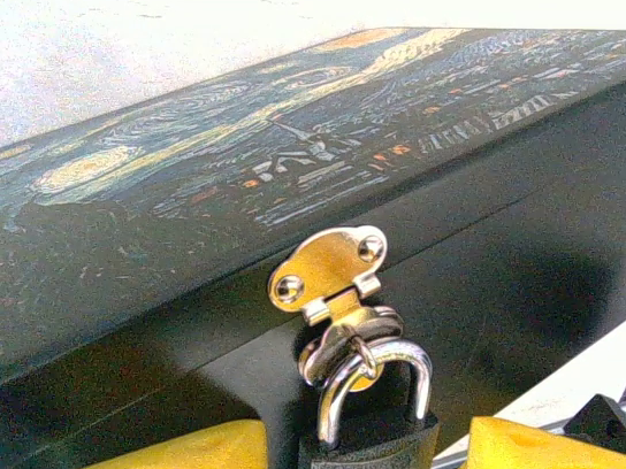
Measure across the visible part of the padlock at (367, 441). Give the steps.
Physical span ~ 2.9 cm
Edge pixels: (304, 437), (434, 447)
Span in the image = sqrt((434 - 304)**2 + (447 - 437)**2) = 130 px
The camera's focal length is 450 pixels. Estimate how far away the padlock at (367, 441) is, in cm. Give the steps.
Distance from the camera = focal length * physical span / span in the image = 450 * 2.9 / 130 = 10.0 cm
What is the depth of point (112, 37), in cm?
19.4
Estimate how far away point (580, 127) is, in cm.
9.7
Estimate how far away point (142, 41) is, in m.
0.200
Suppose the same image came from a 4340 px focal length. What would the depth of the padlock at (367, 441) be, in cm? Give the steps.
Distance from the camera = focal length * physical span / span in the image = 4340 * 2.9 / 130 = 96.8 cm
